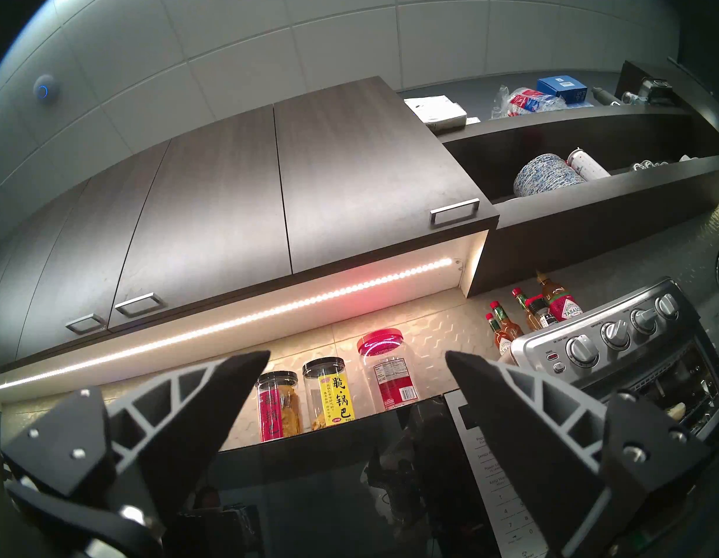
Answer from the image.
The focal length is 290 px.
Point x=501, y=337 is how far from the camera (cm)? 63.5 cm
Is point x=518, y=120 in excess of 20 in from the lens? yep
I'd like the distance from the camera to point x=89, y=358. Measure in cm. 65.5 cm
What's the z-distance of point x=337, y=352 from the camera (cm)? 80.9 cm
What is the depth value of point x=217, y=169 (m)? 0.843 m
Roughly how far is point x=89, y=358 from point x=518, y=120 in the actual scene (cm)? 149.5 cm
